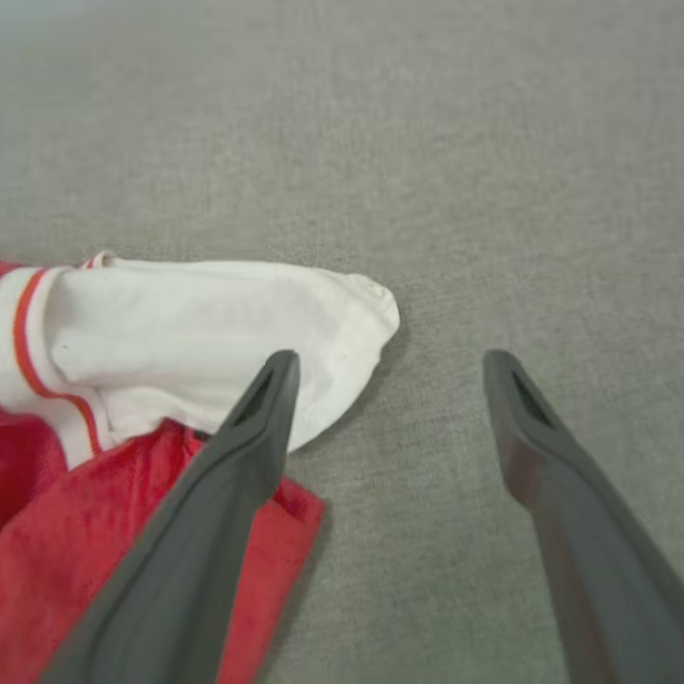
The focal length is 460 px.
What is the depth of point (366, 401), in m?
0.164
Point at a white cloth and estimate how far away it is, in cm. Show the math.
Location: (164, 331)
Edges: (48, 345), (377, 361)
Span in pixels = sqrt((377 - 48)^2 + (361 - 345)^2) = 329 px
True span ≈ 9.7 cm
Depth = focal length * true span / span in pixels = 460 * 9.7 / 329 = 13.6 cm
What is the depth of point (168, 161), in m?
0.214
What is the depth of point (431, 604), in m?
0.143
